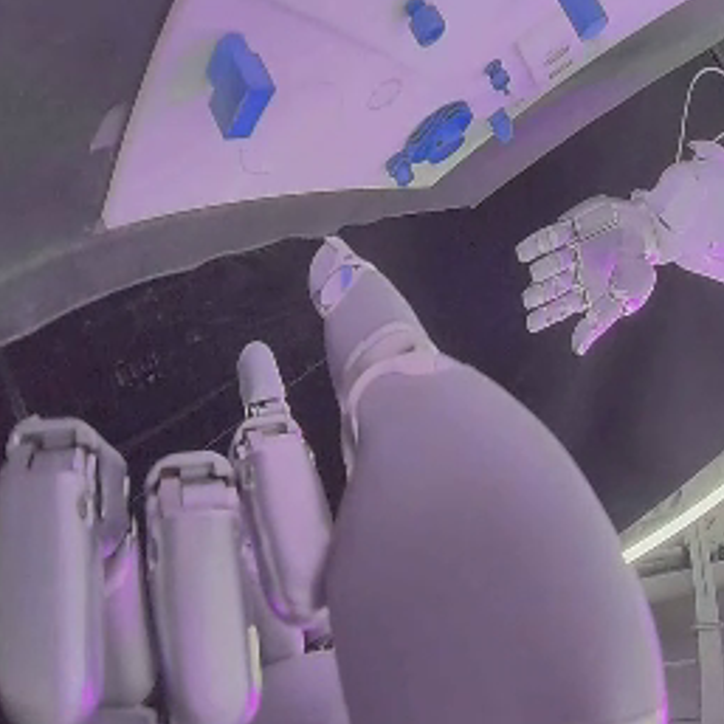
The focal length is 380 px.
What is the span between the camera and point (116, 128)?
12.2 centimetres

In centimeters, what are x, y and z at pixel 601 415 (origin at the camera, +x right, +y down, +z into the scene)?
(78.3, 12.3, 109.5)

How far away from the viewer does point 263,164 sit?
207 mm

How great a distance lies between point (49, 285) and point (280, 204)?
167 millimetres

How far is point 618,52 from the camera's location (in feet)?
1.066

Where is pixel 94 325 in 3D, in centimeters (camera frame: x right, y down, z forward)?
(-47.0, -6.4, 57.8)

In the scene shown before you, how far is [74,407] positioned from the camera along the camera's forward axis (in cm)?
53.6

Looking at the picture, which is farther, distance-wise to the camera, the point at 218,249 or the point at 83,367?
the point at 83,367

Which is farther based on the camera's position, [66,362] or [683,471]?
[683,471]

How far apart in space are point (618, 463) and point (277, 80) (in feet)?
4.480

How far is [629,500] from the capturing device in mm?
1109

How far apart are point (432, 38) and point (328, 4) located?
46mm

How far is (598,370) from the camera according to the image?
106.9 cm

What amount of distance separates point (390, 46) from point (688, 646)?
3.267m

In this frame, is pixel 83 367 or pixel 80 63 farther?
pixel 83 367

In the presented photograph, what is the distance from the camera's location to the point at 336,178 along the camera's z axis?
0.958 feet

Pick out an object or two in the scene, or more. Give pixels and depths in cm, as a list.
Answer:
- gear (438, 136): 28.4 cm

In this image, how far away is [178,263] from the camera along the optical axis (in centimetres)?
25.1
